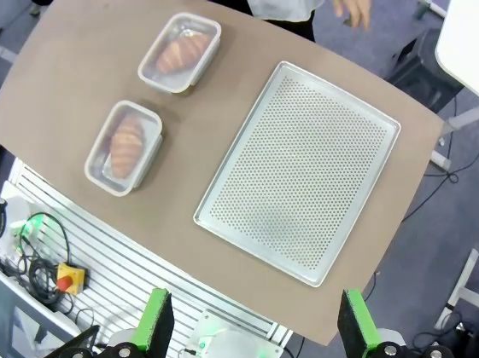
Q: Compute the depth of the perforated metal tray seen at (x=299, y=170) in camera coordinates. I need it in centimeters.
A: 64.3 cm
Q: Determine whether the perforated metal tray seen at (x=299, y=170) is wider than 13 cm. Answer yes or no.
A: yes
